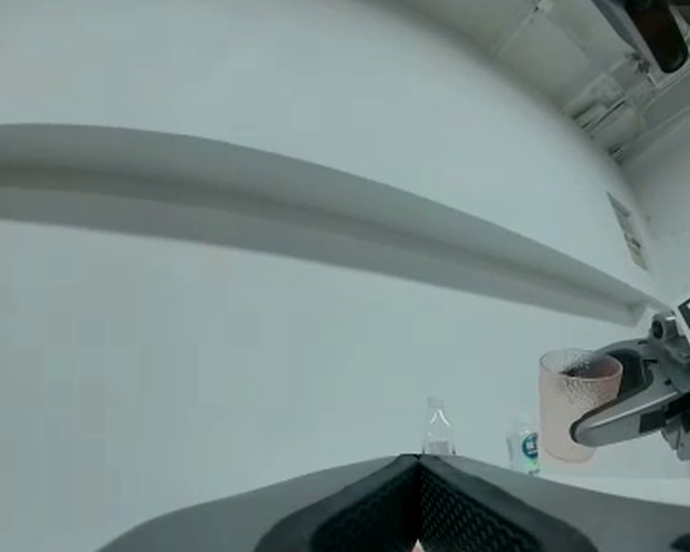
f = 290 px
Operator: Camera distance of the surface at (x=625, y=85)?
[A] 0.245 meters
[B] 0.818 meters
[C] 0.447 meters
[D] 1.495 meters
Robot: [D]
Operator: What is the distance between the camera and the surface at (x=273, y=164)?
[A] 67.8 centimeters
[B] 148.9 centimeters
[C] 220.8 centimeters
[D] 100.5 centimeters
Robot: [A]
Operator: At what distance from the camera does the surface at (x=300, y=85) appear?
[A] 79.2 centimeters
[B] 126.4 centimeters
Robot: [A]
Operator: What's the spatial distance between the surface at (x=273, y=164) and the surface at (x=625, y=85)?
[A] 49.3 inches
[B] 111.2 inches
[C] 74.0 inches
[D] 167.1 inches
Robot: [B]
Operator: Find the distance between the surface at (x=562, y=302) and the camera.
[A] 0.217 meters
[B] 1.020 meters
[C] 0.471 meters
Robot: [B]
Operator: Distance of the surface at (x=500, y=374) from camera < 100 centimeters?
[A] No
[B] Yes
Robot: [B]
